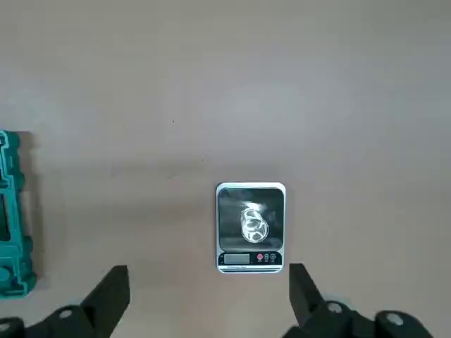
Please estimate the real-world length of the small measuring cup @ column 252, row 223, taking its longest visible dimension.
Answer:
I make the small measuring cup @ column 252, row 223 about 75 mm.
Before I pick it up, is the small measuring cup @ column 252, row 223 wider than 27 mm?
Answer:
yes
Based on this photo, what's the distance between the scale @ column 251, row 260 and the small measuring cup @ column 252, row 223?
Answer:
approx 87 mm
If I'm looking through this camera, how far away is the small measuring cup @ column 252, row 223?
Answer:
569 mm, roughly.
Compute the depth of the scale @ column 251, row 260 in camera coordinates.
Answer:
591 mm or so.
